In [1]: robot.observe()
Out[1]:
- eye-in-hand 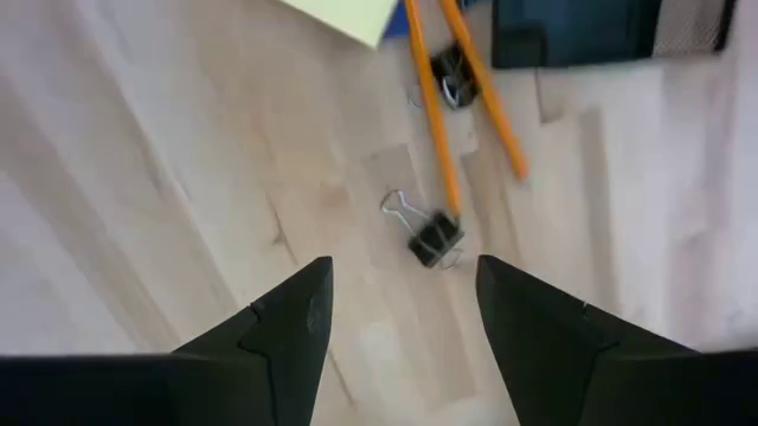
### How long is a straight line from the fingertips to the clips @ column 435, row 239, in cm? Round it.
16

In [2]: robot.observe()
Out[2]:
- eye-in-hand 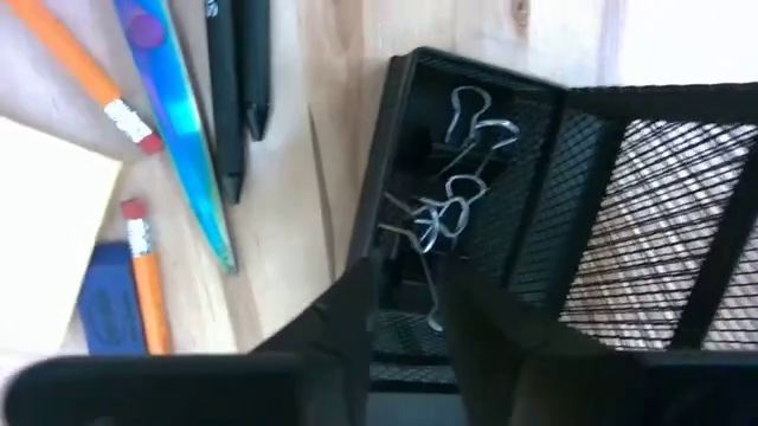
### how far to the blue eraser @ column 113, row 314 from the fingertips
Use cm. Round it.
12

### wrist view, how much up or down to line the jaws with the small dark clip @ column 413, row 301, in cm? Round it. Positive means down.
+4

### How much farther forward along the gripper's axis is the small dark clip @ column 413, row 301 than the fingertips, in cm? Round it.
5

